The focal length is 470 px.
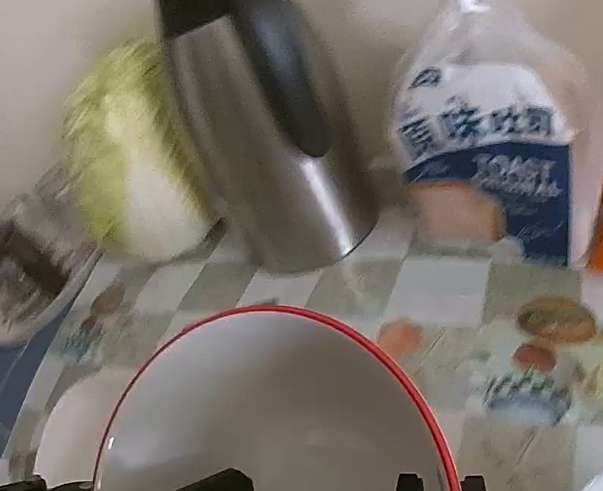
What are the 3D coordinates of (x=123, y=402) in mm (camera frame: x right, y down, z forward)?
(-58, 44, 134)

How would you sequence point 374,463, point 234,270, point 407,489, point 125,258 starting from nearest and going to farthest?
point 407,489
point 374,463
point 234,270
point 125,258

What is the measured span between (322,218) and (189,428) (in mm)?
236

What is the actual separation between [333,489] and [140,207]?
0.325 metres

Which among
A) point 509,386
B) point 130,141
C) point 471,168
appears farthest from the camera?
point 130,141

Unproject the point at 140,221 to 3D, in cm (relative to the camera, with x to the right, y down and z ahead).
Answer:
(-14.8, -2.8, 41.2)

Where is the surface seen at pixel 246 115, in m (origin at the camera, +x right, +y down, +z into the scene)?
(-0.041, -0.090, 0.315)

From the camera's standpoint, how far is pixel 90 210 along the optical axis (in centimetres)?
41.0

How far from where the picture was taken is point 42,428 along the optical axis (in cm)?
39.0

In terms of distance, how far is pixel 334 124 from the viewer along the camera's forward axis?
0.337m

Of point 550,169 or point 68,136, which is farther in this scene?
point 68,136

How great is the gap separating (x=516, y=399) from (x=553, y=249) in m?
0.111

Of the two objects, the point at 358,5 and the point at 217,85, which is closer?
the point at 217,85

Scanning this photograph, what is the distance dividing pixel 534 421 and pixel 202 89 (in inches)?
11.80

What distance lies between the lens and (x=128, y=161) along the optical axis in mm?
373

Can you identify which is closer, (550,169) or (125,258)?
(550,169)

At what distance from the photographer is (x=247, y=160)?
334 millimetres

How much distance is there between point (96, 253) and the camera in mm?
551

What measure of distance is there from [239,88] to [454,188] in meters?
0.159

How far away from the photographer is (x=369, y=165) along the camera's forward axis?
18.33 inches

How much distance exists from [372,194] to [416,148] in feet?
0.372

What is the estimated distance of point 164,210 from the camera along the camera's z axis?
0.410 meters

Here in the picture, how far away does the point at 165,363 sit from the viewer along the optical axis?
0.138 m
